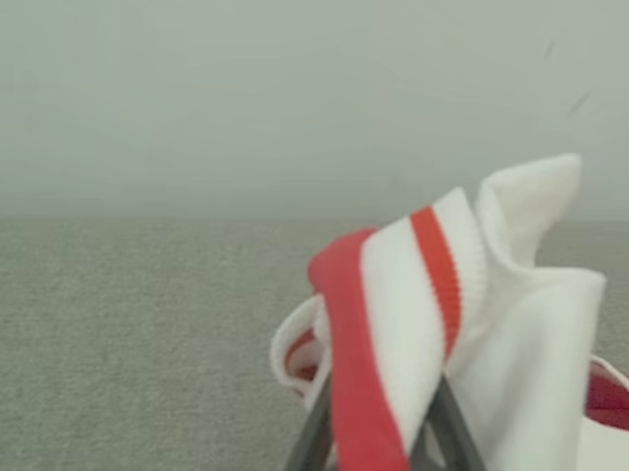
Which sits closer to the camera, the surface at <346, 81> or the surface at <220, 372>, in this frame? The surface at <220, 372>.
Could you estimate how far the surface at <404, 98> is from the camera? Approximately 449 millimeters.
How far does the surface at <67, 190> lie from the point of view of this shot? Approximately 466 millimeters.
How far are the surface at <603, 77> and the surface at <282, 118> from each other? Approximately 208 millimeters.
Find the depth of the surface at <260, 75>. Approximately 432 millimeters.
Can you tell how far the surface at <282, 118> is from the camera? Approximately 450 millimeters.
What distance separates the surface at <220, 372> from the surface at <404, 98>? Approximately 269 millimeters.
